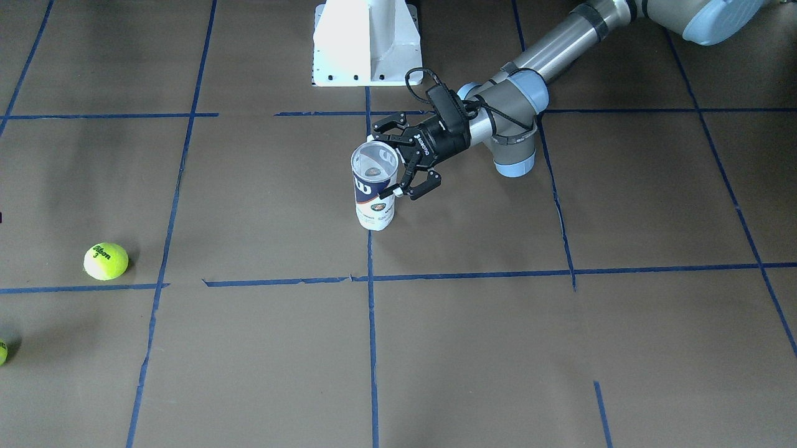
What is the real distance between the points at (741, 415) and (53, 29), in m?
1.703
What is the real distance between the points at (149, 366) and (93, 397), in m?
0.096
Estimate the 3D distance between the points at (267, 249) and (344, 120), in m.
0.347
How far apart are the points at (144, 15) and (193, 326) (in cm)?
82.3
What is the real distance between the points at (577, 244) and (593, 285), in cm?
8.9
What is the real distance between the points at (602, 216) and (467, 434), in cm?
52.4
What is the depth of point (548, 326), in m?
0.813
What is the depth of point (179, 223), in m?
0.863
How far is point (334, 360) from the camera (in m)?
0.772
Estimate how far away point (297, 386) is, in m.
0.751
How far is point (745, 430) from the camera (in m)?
0.752
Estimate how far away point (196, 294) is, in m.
0.808
